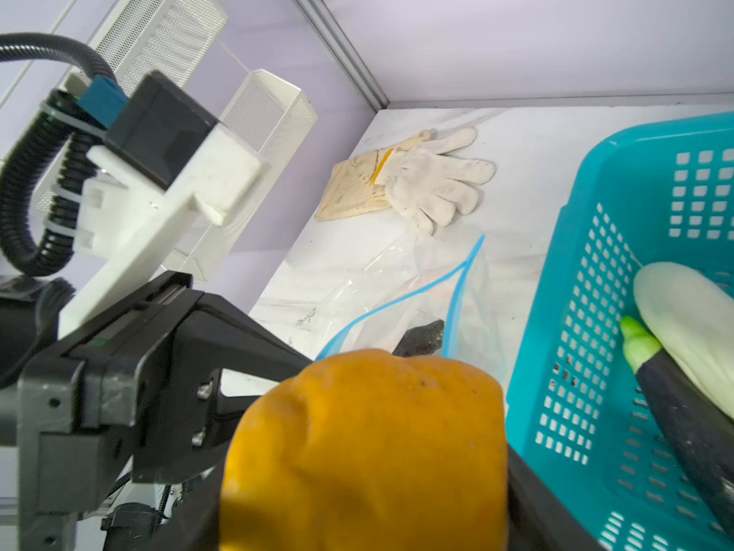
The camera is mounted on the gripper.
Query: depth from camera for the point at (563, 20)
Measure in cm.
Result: About 34.2 centimeters
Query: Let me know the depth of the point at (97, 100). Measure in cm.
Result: About 11.0 centimeters
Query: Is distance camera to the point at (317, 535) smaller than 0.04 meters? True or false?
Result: False
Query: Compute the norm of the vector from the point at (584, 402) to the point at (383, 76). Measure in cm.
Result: About 62.9 centimeters
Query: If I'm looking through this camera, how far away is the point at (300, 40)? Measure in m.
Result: About 0.583 meters
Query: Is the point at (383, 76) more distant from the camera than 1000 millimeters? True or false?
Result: False
